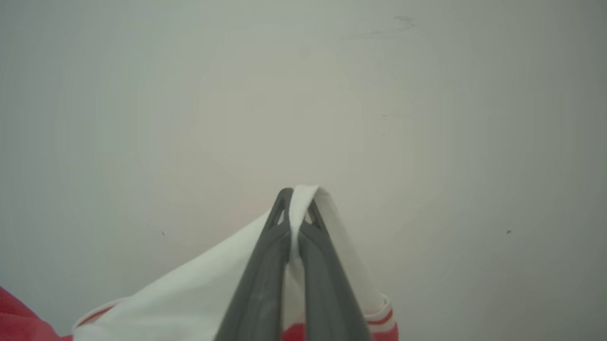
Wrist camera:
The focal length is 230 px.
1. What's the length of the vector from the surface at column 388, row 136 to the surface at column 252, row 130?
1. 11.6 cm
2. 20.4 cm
2.
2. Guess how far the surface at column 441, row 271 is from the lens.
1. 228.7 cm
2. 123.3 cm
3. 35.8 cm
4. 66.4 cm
3.
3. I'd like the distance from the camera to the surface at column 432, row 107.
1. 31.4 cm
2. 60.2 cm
1.
